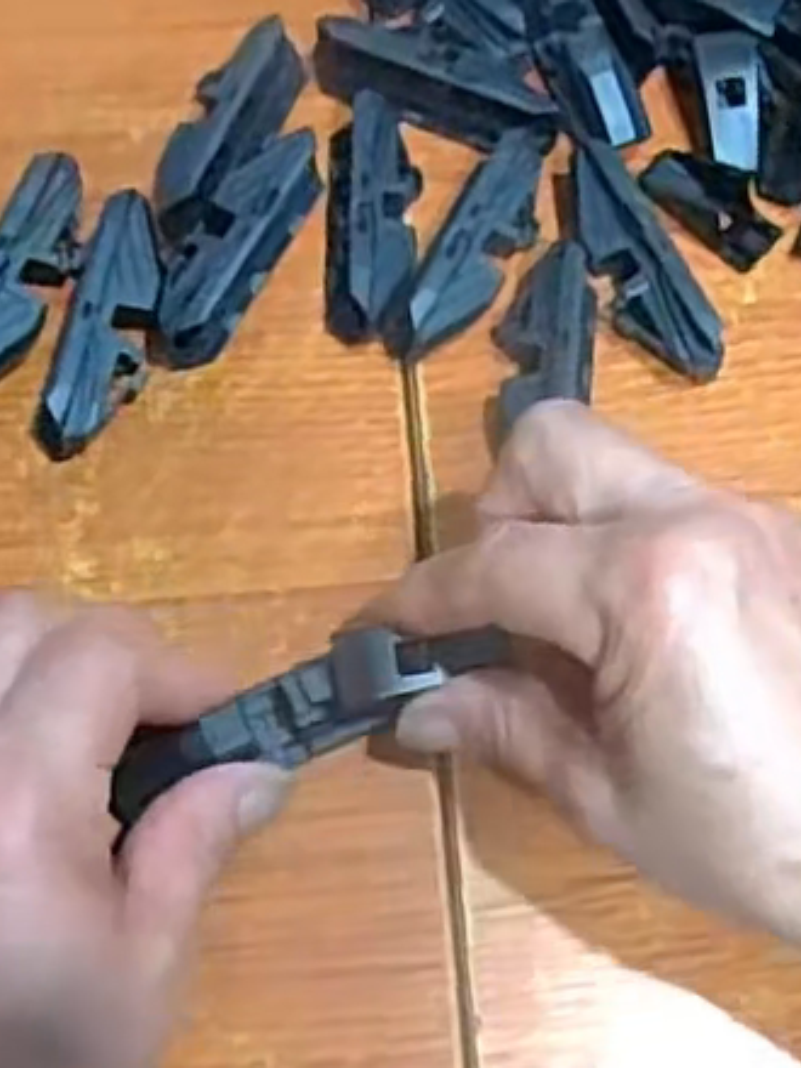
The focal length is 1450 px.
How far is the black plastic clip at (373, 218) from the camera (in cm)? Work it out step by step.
Edges: (375, 92), (362, 343)
Physical size ≈ 6.8 cm
Size in pixels = √((375 - 362)² + (343 - 92)²) = 251 px
Distance = focal length × physical size / size in pixels = 1450 × 6.8 / 251 = 39.3 cm
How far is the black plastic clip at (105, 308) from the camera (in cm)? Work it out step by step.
Edges: (140, 192), (59, 460)
Physical size ≈ 7.4 cm
Size in pixels = √((140 - 59)² + (460 - 192)²) = 280 px
Distance = focal length × physical size / size in pixels = 1450 × 7.4 / 280 = 38.3 cm
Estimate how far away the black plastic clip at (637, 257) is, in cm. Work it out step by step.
Edges: (572, 142), (713, 378)
Physical size ≈ 7.4 cm
Size in pixels = √((713 - 572)² + (378 - 142)²) = 275 px
Distance = focal length × physical size / size in pixels = 1450 × 7.4 / 275 = 39.0 cm
